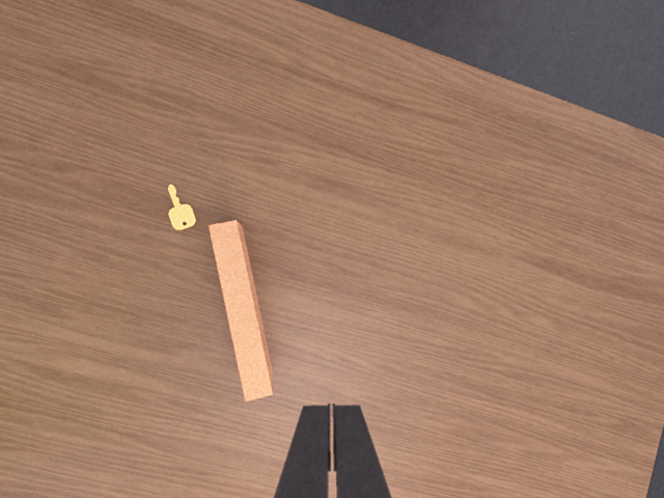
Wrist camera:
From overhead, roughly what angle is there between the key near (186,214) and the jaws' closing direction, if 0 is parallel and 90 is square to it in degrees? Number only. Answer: 71
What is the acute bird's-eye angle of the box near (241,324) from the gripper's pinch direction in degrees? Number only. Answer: 79
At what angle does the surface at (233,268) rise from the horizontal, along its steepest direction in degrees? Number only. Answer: 0
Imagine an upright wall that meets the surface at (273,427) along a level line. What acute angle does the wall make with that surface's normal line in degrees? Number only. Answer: 0
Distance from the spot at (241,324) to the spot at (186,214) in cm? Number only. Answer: 13.9
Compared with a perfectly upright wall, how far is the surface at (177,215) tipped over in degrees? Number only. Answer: 90
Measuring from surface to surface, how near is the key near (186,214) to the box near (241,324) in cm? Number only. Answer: 2.5
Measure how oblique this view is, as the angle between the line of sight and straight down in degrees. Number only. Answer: 8
